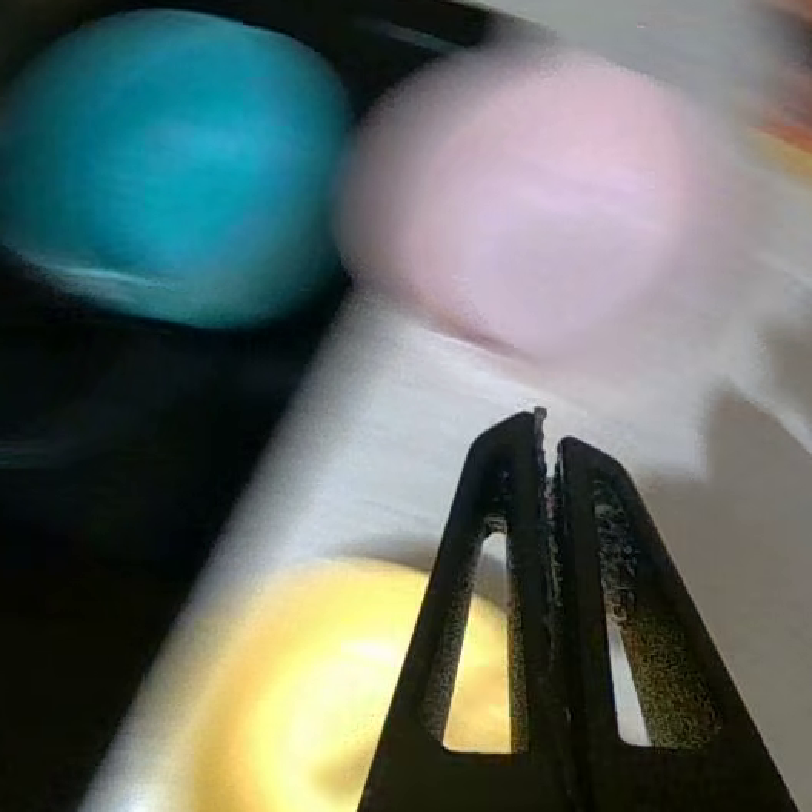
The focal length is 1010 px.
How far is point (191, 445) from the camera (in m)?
0.378
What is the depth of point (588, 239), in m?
0.391
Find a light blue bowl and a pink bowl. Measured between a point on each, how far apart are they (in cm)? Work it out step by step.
Light blue bowl: at (163, 162), depth ≈ 40.1 cm
Pink bowl: at (525, 208), depth ≈ 39.9 cm
Difference in the image plane ≈ 14.6 cm
Depth difference = 40.1 - 39.9 = 0.2 cm
Straight-line distance = sqrt(difference in the image plane^2 + depth difference^2) = sqrt(14.6^2 + 0.2^2) = 14.6 cm
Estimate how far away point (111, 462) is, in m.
0.381
